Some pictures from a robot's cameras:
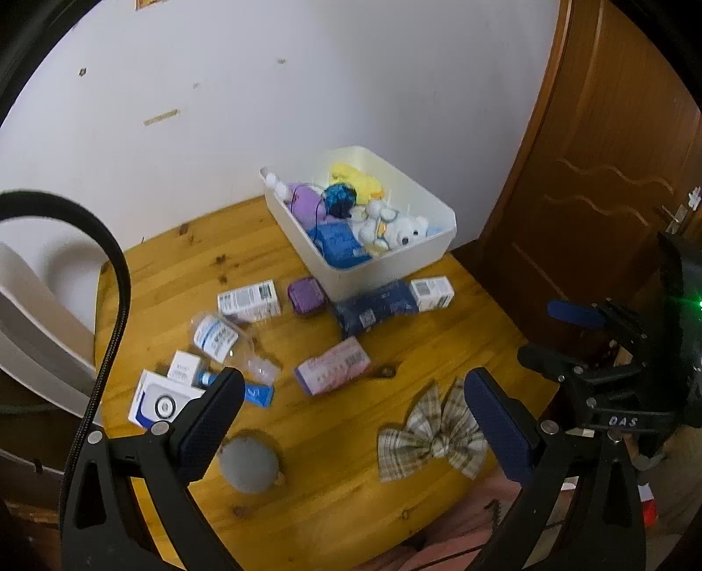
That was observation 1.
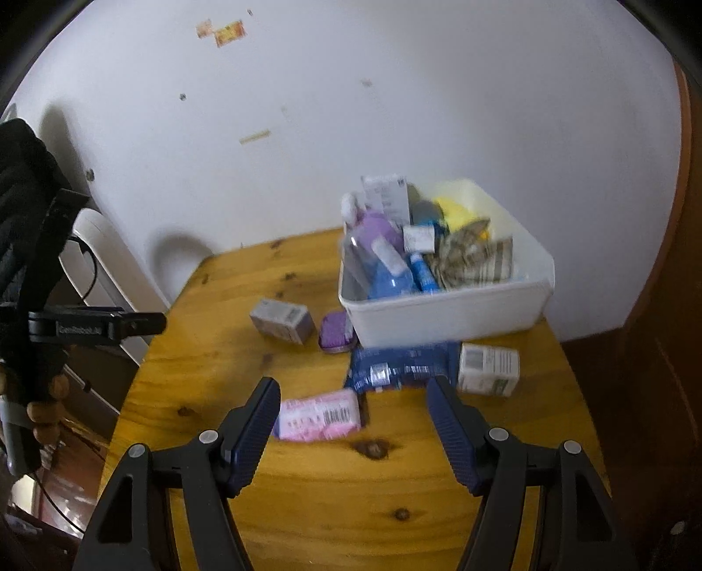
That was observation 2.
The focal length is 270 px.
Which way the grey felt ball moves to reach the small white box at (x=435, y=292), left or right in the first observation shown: right.
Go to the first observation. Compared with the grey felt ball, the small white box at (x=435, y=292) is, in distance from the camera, farther.
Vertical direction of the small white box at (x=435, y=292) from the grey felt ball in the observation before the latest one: up
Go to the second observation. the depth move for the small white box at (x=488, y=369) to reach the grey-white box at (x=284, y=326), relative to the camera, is farther
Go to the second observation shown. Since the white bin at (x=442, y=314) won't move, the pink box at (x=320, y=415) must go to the right in the image to meet it.
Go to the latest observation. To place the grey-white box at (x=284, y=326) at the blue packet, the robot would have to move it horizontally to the right in the image.
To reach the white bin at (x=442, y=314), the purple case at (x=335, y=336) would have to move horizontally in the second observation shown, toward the right.
